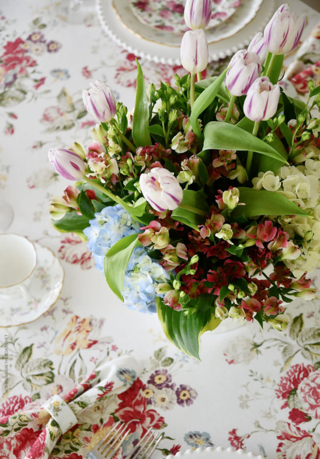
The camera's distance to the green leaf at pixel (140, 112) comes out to 30 inches.
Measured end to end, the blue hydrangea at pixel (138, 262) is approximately 5 inches.
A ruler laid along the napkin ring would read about 2 inches.
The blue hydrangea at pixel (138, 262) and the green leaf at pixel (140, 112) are 7 inches apart.
